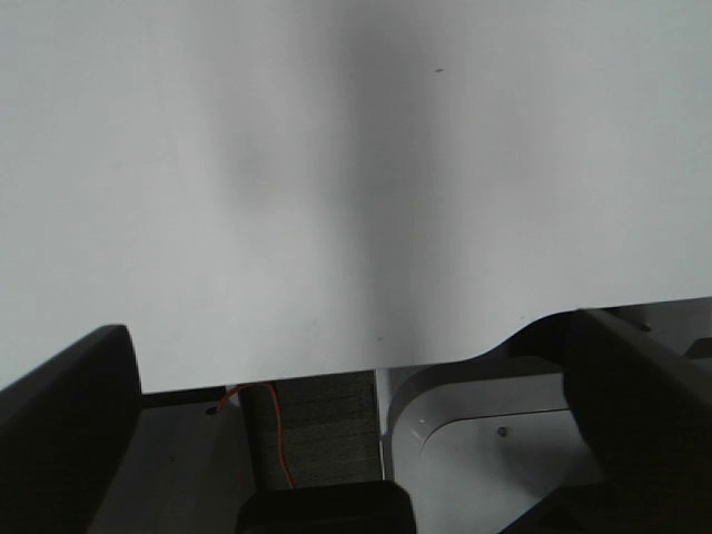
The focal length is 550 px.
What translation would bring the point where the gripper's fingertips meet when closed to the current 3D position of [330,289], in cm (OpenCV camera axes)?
(-1.2, -0.8, 15.9)

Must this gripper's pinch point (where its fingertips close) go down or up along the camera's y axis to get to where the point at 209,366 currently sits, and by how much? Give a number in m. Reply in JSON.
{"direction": "down", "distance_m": 0.032}

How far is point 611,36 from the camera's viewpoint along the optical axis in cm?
25.9

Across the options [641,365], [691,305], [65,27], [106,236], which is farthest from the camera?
[691,305]

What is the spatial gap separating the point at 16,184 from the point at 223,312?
4.38 inches

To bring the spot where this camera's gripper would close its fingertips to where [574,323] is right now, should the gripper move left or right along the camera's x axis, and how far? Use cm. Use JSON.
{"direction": "right", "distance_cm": 4.7}

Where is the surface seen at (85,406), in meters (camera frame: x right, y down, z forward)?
(-0.048, 0.029, 0.099)

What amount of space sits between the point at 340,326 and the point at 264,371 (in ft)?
0.153

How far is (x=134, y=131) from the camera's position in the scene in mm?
254

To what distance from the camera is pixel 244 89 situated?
0.253 meters

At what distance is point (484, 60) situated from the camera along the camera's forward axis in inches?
10.15

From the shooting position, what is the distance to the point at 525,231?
0.280 meters

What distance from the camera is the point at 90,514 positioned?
0.101 meters

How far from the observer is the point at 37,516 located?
0.084 meters

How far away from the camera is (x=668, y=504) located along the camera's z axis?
90 millimetres

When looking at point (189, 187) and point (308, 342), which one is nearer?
point (189, 187)

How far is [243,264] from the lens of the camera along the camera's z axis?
27.3 cm

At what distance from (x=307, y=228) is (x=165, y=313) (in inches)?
3.28

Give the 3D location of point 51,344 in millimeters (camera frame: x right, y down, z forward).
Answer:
(-150, 51, 276)

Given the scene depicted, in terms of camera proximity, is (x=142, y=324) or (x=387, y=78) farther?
(x=142, y=324)

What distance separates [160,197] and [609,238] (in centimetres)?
22.5

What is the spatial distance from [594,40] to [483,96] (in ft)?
0.187

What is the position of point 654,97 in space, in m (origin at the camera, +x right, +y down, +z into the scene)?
(0.145, -0.070, 0.268)

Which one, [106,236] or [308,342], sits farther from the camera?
[308,342]

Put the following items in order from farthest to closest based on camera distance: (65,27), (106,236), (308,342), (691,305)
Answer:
(691,305) → (308,342) → (106,236) → (65,27)

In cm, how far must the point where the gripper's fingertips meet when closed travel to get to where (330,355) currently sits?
17.0
